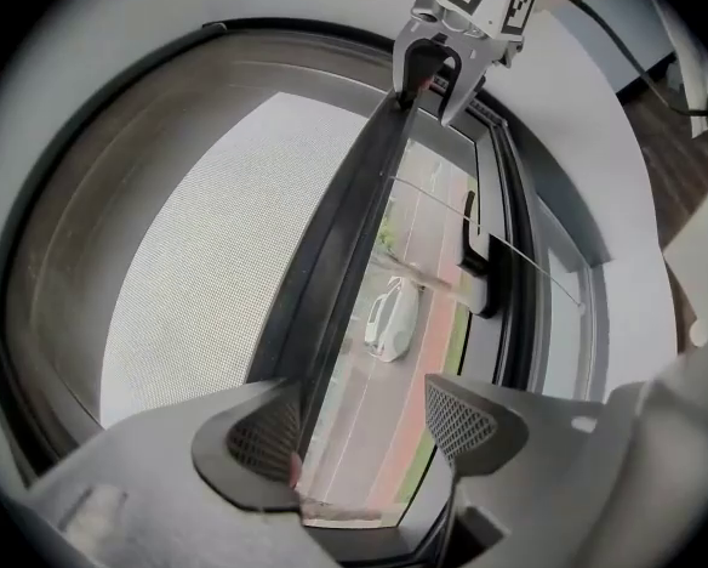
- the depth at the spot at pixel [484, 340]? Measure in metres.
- Approximately 0.176 m.
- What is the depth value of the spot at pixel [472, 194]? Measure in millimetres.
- Approximately 199 mm.
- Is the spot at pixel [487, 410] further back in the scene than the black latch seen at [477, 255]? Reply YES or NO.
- NO.
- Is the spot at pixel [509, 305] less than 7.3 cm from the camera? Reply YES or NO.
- NO.
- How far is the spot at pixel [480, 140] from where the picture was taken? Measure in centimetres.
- Approximately 28.7 cm.
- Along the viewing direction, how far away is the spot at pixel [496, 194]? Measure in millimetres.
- Approximately 224 mm.
